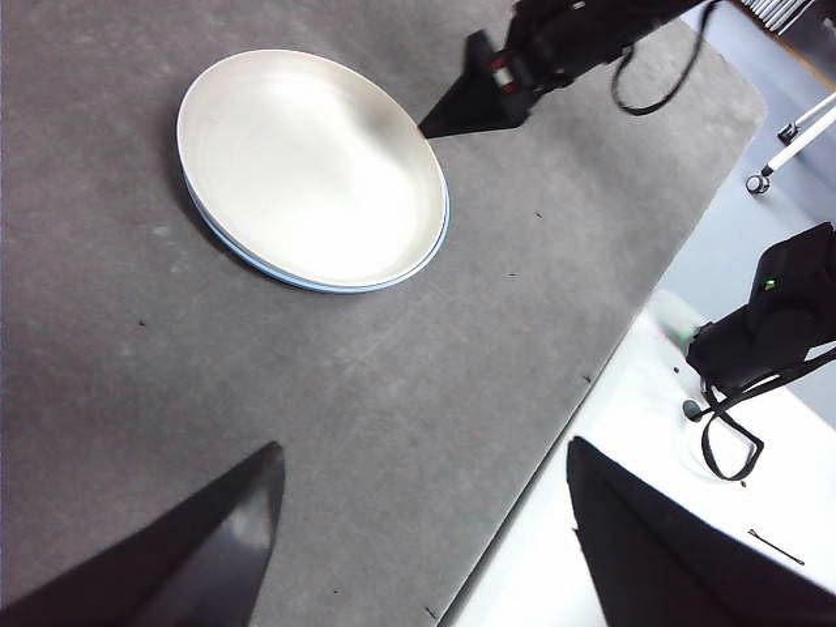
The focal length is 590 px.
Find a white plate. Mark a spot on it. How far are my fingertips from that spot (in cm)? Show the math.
Where the fingertips would meet: pixel (432, 456), depth: about 12.3 cm
White plate: pixel (315, 175), depth: about 46.8 cm
Ahead = object depth - fingertip depth = 46.8 - 12.3 = 34.5 cm
Right of the fingertips: about -9.0 cm
Down from the fingertips: about -13.9 cm
Distance = sqrt(ahead^2 + right^2 + down^2) = sqrt(34.5^2 + (-9.0)^2 + (-13.9)^2) = 38.3 cm
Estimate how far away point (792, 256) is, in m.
0.46
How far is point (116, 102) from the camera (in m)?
0.43
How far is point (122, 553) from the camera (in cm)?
8.1
